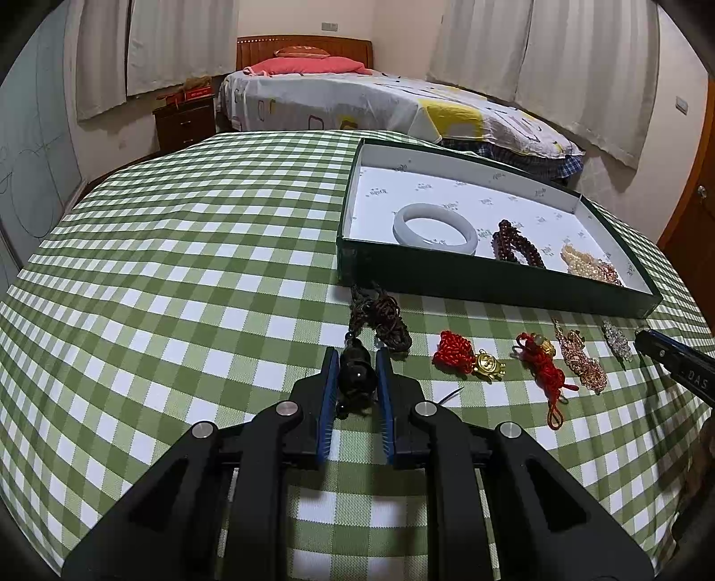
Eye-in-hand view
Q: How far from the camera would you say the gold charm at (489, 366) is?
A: 13.0 cm
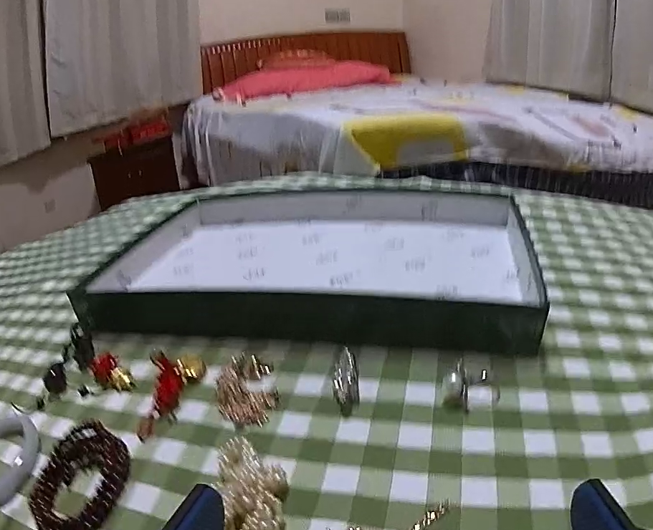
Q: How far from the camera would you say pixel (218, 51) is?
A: 237.9 cm
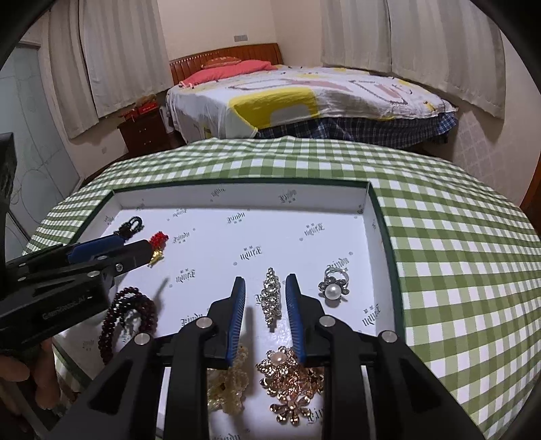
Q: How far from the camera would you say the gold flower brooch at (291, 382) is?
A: 9.4 cm
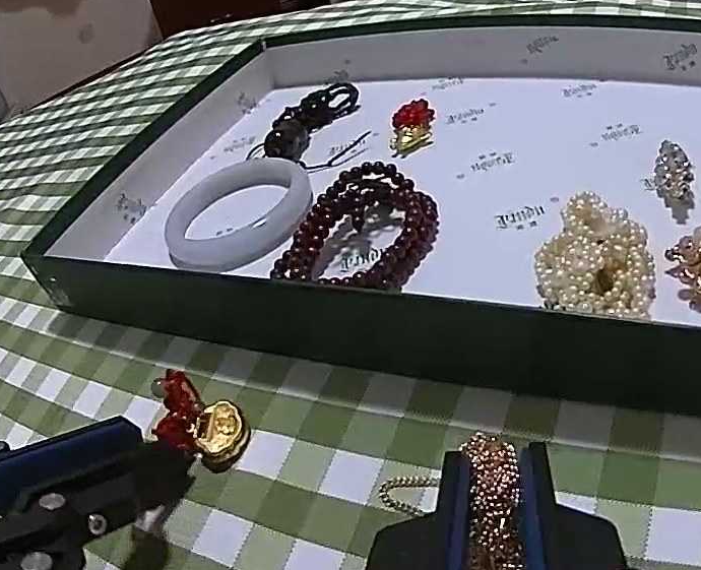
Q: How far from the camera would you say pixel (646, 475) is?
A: 13.5 cm
